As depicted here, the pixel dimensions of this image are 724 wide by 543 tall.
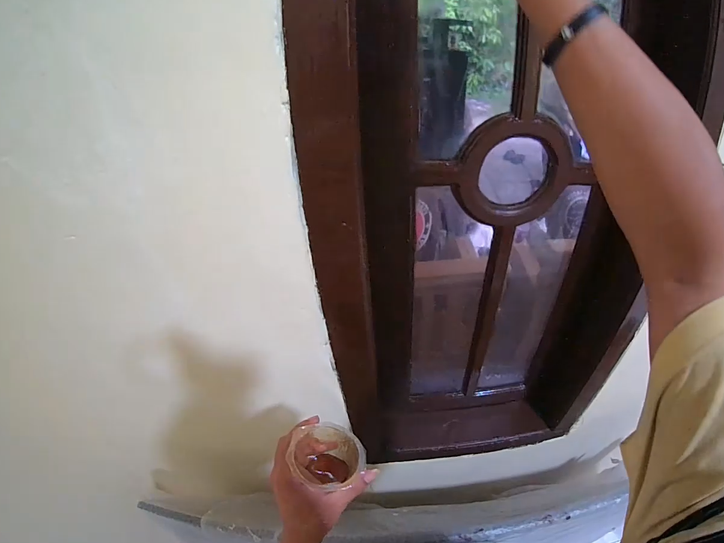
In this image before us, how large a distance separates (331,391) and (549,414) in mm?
486

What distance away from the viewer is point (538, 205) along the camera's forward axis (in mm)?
455

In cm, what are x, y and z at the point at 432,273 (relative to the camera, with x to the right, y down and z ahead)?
(23.7, 0.9, 122.6)

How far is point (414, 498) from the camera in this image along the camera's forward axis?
0.875 m

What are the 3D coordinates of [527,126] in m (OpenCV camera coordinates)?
(0.197, -0.173, 0.388)

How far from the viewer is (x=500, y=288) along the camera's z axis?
1.842 ft

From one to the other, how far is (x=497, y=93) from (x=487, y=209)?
15.3 cm

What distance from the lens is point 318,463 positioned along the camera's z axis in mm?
398

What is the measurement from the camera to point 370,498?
971 mm

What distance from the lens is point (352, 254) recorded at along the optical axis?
385 millimetres

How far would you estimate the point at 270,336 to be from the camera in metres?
0.457

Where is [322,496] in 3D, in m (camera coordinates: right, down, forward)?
(-0.046, 0.229, 0.327)

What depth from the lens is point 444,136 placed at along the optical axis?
1.342ft

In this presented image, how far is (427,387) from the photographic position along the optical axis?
1.410m
